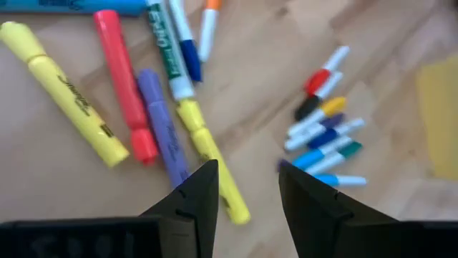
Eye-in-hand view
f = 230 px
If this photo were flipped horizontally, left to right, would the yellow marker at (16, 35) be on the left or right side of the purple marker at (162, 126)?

right

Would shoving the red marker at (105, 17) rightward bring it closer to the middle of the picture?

yes

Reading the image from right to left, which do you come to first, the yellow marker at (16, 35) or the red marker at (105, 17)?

the red marker

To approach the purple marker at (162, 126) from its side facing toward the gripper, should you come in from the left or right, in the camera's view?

right

